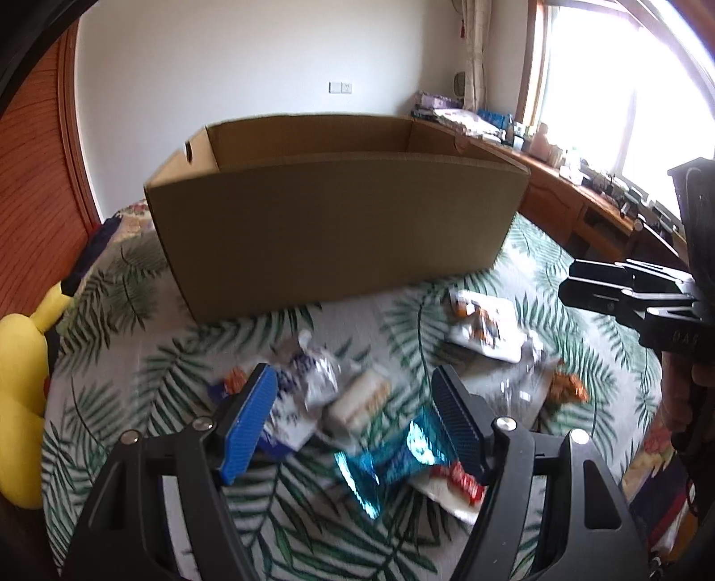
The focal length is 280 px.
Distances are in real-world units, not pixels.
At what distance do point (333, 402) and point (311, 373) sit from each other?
2.2 centimetres

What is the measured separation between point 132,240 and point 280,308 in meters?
0.275

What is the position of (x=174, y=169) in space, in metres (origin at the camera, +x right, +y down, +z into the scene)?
(-0.134, -0.095, 0.155)

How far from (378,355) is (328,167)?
0.429ft

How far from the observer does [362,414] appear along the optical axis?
5.85 inches

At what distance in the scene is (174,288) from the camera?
227 mm

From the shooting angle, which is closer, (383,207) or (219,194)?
(219,194)

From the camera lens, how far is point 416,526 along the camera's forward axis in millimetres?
109

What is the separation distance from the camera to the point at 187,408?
0.148 m

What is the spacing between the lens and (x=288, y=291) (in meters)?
0.206

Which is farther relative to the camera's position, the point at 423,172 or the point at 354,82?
the point at 354,82

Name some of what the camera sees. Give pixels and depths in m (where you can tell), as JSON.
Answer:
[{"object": "beige bar", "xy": [358, 402], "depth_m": 0.153}, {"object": "shiny blue packet", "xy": [393, 456], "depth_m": 0.122}, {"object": "yellow plush toy", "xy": [23, 402]}]

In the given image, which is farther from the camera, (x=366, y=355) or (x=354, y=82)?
(x=354, y=82)

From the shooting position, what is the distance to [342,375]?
169 mm

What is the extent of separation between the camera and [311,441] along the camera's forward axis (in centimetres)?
14.6

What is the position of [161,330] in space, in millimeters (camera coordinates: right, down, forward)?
(-164, 29, 190)

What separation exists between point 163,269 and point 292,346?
188 mm

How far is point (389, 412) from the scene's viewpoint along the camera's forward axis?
0.164m
